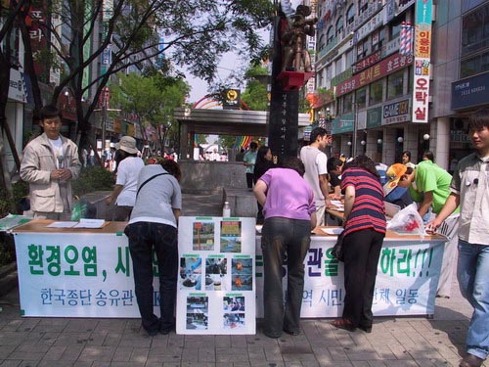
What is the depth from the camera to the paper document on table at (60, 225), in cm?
465.2
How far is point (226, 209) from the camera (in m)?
5.906
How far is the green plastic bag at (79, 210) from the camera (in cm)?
542.6
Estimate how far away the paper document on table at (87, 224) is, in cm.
473.4
